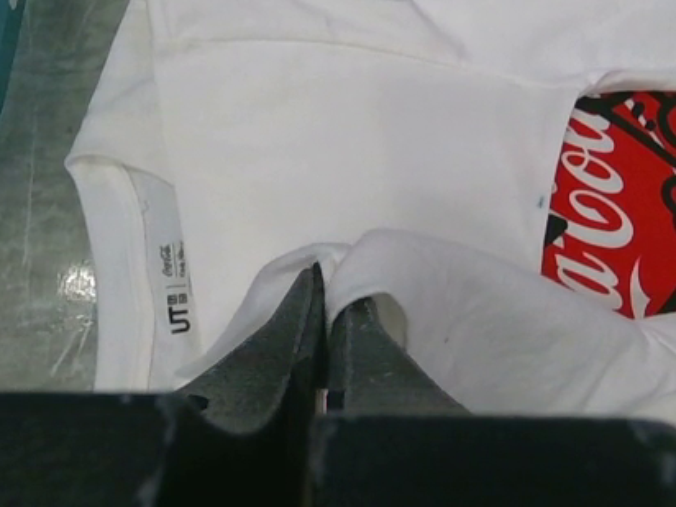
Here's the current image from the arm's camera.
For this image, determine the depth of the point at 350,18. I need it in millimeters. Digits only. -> 363
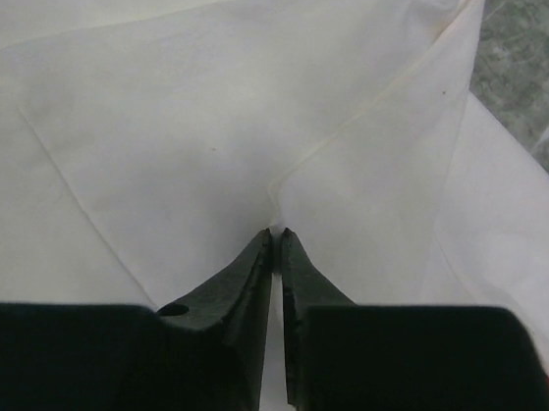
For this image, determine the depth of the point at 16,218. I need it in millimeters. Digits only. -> 136
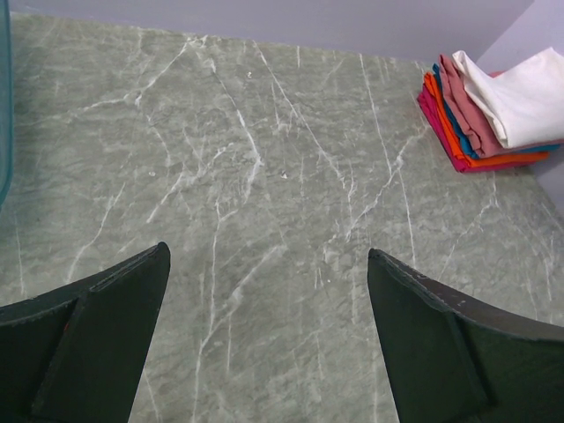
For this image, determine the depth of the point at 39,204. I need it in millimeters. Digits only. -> 359
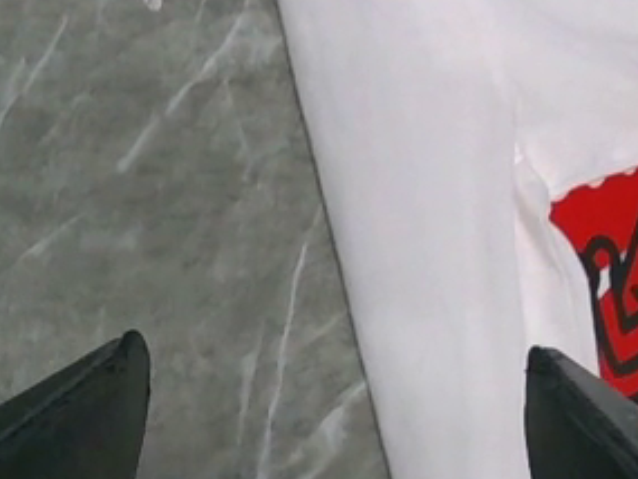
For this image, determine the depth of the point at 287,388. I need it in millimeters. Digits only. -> 344
